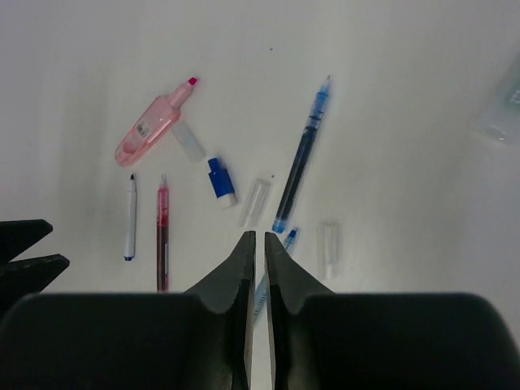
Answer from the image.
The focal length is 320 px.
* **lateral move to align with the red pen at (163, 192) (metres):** 0.09 left
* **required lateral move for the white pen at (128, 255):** left
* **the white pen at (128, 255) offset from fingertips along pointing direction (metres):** 0.08
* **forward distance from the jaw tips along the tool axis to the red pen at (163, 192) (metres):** 0.12
